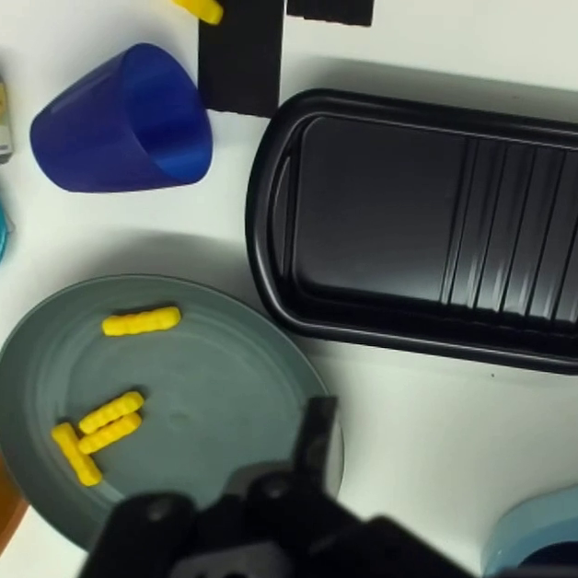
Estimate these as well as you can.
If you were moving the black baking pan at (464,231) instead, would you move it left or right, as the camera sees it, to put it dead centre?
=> left
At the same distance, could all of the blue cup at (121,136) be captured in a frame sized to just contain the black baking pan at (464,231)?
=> yes
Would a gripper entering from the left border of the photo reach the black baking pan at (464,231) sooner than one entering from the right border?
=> no
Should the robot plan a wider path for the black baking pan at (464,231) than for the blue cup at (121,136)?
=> yes
